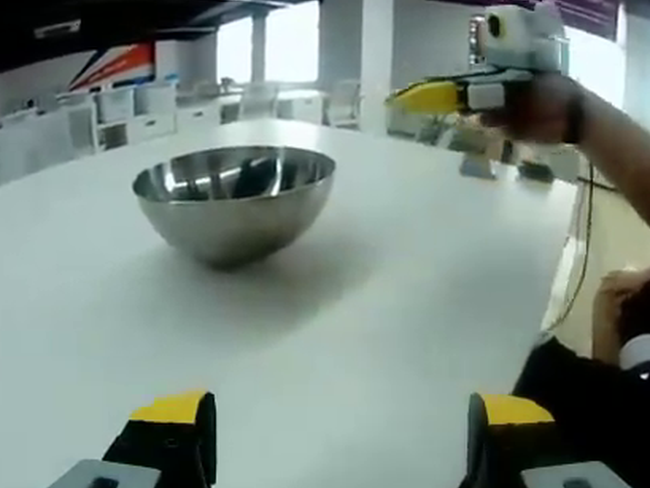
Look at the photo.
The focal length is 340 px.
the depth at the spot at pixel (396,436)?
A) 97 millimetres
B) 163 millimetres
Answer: B
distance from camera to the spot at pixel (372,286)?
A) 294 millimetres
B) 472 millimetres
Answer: A
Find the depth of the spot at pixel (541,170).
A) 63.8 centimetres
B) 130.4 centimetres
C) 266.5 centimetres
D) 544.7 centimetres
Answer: A
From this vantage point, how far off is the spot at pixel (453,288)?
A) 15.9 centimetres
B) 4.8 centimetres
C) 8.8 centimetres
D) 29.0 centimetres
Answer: D
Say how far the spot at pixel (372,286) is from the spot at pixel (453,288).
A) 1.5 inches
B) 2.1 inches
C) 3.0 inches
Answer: C
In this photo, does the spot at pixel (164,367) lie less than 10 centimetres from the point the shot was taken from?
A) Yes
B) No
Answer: B
